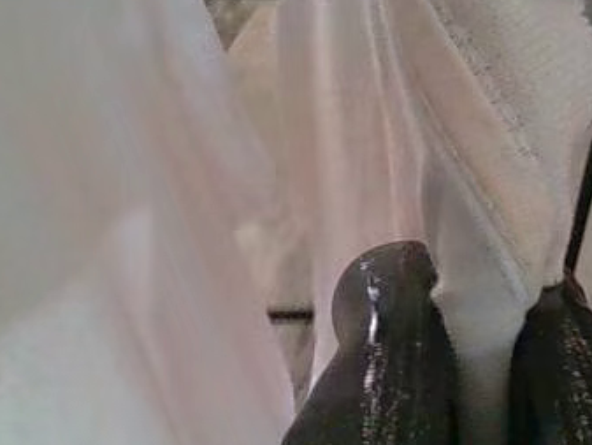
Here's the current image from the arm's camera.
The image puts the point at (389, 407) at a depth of 2.4 inches.
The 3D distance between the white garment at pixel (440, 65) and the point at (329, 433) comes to 1.4 inches.
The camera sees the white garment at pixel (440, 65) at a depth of 2.6 inches.
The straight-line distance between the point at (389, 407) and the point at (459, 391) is 0.4 inches.
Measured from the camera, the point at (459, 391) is 2.6 inches away.
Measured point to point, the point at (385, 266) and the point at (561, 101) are 1.0 inches apart.
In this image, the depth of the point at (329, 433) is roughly 2.4 inches.
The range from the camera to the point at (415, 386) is 2.4 inches.
